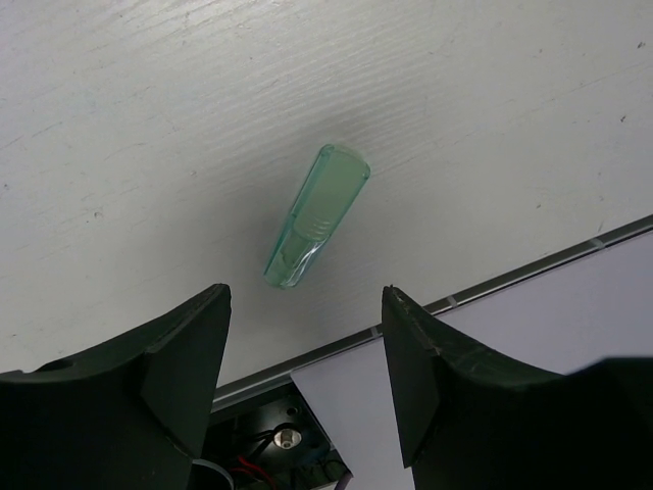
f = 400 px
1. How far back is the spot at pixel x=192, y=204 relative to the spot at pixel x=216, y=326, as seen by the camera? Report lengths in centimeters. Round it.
8
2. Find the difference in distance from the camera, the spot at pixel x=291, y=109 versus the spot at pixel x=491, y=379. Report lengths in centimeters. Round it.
13
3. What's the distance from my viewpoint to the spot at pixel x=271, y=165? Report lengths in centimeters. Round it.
20
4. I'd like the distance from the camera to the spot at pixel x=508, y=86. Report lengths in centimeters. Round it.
20
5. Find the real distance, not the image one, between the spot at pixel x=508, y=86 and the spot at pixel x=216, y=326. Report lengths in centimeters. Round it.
18
